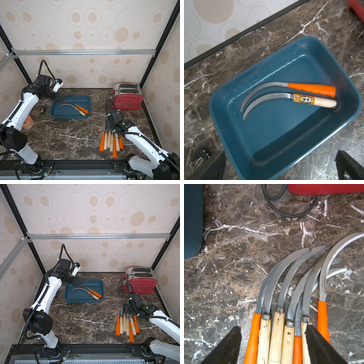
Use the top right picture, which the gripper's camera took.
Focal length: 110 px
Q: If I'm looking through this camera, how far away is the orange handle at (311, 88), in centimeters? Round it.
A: 34
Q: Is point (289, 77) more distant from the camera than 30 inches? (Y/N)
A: N
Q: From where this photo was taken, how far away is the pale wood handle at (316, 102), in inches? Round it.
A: 13
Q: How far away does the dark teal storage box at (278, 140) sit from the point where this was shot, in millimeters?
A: 326
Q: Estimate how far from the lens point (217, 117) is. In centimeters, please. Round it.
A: 29
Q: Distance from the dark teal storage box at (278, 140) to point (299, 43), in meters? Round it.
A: 0.27
